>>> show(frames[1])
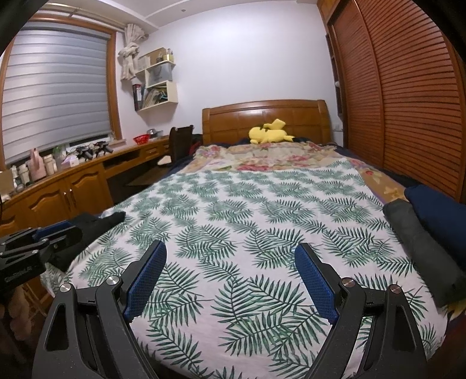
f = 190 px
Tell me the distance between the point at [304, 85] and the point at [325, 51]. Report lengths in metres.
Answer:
roughly 0.6 meters
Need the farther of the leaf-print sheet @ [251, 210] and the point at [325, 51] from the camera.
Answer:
the point at [325, 51]
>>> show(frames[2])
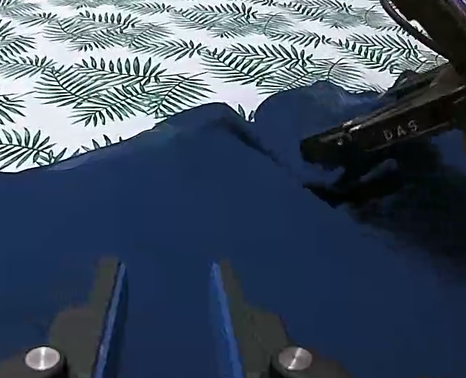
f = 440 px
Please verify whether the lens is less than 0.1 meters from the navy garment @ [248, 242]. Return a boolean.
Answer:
false
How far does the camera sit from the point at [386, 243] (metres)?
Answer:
roughly 0.3 meters
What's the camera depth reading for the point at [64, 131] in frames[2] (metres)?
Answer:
roughly 0.4 meters
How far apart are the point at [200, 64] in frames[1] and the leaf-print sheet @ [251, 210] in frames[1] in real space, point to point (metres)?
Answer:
roughly 2.1 meters
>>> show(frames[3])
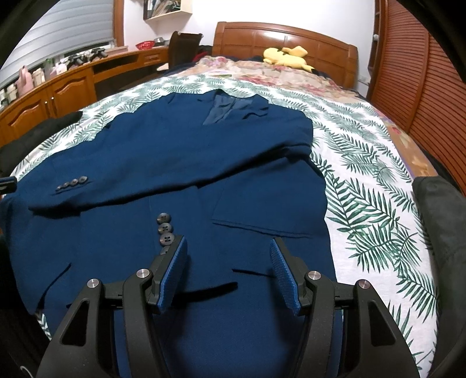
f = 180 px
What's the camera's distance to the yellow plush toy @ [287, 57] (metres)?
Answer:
roughly 1.2 meters
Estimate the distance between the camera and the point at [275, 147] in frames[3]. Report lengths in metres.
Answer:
roughly 0.2 meters
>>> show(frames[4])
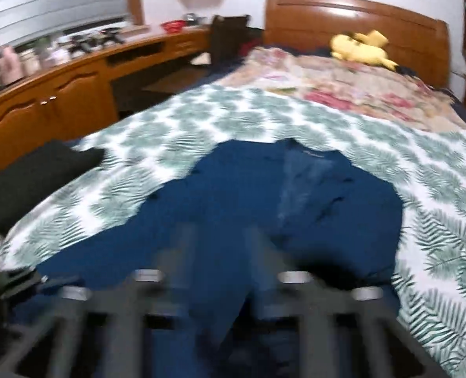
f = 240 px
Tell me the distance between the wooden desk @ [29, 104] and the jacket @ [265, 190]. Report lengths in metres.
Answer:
roughly 1.1 meters
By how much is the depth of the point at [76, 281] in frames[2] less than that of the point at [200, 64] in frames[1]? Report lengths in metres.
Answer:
1.7 meters
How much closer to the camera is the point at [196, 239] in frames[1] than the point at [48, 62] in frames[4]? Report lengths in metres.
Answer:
0.4 meters
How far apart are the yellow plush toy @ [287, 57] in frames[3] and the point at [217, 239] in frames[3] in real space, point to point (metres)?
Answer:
roughly 1.7 meters
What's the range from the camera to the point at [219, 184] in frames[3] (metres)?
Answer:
roughly 0.2 meters
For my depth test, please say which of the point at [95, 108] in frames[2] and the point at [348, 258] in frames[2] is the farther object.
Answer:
the point at [95, 108] in frames[2]
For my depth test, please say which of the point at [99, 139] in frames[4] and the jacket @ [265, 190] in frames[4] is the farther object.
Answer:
the point at [99, 139] in frames[4]
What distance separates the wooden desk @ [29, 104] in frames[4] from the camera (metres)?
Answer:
roughly 0.8 meters
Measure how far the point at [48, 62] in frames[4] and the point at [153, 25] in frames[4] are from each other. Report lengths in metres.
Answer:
roughly 1.1 meters
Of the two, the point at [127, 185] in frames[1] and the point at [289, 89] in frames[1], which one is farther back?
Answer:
the point at [289, 89] in frames[1]
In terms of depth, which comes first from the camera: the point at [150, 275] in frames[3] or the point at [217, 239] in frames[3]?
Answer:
the point at [150, 275] in frames[3]
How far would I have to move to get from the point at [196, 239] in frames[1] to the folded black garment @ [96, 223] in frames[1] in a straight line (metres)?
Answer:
roughly 0.4 meters
